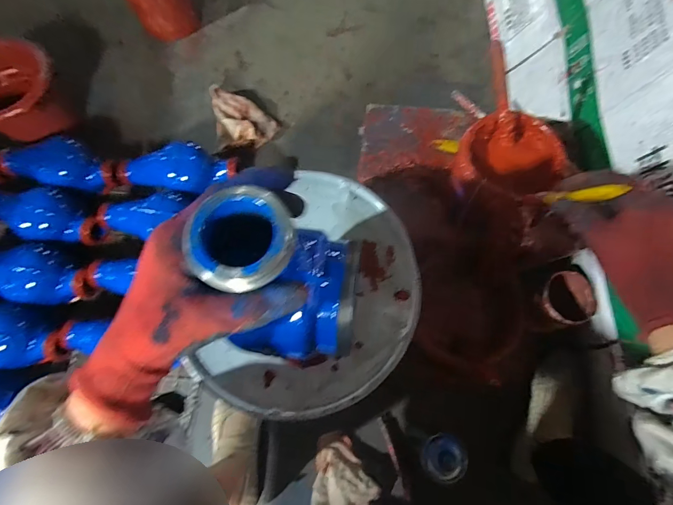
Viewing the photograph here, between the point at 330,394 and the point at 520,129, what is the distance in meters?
0.455

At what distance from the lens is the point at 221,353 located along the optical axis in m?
0.398

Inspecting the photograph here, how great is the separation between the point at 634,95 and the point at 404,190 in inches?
15.25

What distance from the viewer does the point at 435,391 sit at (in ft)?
2.288

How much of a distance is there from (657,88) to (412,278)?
0.493 metres

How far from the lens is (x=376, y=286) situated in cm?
42.1

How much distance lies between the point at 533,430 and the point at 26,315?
3.163ft

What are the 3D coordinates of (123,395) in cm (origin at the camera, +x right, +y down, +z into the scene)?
(-12.6, 8.5, 21.1)

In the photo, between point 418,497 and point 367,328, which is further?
point 418,497

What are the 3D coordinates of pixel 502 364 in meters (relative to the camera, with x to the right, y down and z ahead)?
(0.331, 0.224, 0.689)

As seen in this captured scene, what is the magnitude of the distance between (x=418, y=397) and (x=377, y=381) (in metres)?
0.361

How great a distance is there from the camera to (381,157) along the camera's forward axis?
0.639 meters

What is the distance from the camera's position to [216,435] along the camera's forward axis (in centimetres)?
63.6

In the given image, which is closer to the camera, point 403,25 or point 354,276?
point 354,276

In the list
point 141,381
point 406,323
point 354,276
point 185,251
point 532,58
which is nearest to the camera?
point 185,251

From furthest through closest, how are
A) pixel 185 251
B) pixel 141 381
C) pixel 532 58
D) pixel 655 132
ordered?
pixel 532 58 > pixel 655 132 > pixel 141 381 > pixel 185 251

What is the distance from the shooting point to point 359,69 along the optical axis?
0.938 m

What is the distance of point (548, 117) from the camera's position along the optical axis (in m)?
0.702

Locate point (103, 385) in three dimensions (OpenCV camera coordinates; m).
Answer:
(-0.135, 0.077, 0.207)

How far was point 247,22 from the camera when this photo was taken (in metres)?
1.030

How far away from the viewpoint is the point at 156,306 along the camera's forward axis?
7.90 inches

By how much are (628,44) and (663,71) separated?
0.105 meters
